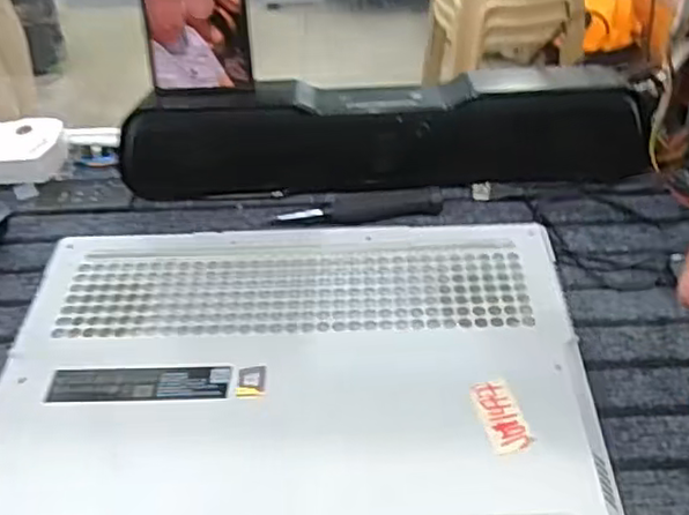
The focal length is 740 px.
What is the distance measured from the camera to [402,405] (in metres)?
0.437

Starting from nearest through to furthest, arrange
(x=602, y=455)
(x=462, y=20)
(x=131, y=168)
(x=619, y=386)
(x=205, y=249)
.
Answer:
(x=602, y=455)
(x=619, y=386)
(x=205, y=249)
(x=131, y=168)
(x=462, y=20)

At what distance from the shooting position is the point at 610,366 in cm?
48.1

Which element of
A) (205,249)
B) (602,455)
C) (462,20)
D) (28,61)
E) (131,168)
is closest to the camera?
(602,455)

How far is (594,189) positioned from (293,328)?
0.280 metres

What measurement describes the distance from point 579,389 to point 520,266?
104 mm

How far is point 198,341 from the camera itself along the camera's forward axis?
477 mm

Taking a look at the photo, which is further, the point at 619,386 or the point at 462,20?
the point at 462,20

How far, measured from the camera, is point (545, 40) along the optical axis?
164.2 cm

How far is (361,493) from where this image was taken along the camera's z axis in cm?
40.3

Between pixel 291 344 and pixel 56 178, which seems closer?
pixel 291 344

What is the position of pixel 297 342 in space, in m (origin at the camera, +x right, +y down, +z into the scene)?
(-0.029, 0.053, 0.474)

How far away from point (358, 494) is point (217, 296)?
0.560 ft

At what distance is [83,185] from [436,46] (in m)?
1.473

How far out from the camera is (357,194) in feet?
1.961

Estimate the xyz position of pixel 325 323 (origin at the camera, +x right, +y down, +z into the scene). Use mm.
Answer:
(-12, 42, 483)

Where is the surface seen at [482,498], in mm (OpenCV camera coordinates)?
(72, 125, 395)

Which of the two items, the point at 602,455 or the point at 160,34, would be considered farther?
the point at 160,34

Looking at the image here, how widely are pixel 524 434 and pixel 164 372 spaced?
21.6 centimetres

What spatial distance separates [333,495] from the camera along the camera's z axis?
40.3cm

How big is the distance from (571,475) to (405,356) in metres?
0.117

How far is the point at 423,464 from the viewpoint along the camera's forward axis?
0.411m

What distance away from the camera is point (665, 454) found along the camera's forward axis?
1.423 feet
